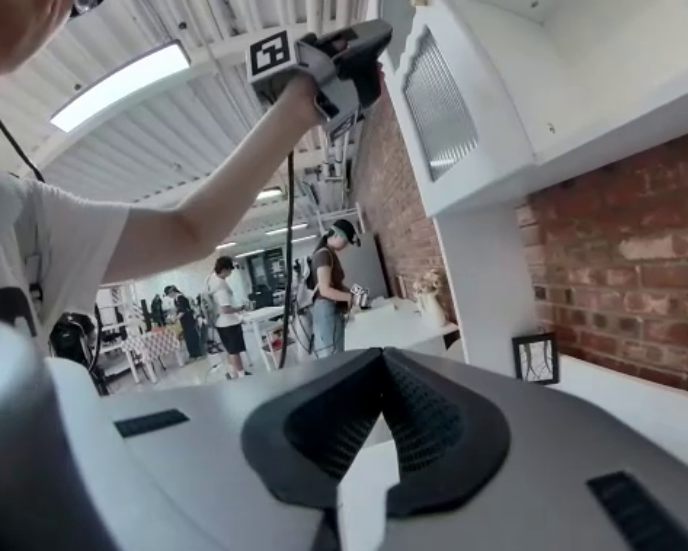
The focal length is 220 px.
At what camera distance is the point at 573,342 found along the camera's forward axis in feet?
1.321

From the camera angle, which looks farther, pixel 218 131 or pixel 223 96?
pixel 218 131

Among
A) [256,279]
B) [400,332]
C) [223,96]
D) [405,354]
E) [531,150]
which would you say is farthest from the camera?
[256,279]

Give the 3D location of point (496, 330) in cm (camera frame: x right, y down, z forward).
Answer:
(36.9, 14.9, 46.3)

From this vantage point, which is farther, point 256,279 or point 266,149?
point 256,279

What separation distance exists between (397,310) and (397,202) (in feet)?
2.796

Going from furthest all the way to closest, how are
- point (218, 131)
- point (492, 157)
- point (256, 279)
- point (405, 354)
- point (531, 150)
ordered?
point (256, 279) → point (218, 131) → point (492, 157) → point (531, 150) → point (405, 354)

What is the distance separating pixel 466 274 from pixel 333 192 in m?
3.636

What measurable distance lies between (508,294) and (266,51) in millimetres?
660

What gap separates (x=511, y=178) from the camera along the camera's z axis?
0.213 metres

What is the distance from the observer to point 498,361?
1.537 feet

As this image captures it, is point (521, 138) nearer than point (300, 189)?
Yes

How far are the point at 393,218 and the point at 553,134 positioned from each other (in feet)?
5.555

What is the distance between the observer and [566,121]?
0.156 metres

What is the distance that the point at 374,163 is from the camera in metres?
1.903

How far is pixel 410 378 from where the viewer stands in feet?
0.288

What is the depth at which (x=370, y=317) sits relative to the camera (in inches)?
70.13

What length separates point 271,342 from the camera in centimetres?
270.7

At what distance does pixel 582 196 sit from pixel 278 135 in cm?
59.6

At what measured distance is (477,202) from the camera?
0.365 m

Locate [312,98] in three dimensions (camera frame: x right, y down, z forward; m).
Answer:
(-0.047, -0.209, 0.216)

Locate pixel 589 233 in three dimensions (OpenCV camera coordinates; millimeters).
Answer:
(531, -73, 296)

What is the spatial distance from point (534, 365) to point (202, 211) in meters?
0.757
